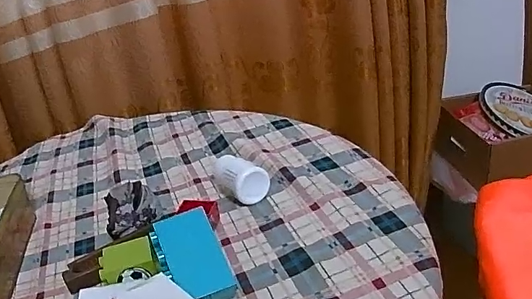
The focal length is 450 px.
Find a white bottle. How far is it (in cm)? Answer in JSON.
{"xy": [243, 178], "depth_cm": 38.8}
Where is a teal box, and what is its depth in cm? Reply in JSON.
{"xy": [194, 256], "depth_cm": 29.6}
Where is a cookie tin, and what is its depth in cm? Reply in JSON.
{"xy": [522, 107], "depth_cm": 94.9}
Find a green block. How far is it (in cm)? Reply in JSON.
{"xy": [131, 263], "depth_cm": 31.8}
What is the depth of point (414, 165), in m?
0.994
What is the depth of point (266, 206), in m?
0.396
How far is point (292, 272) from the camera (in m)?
0.314
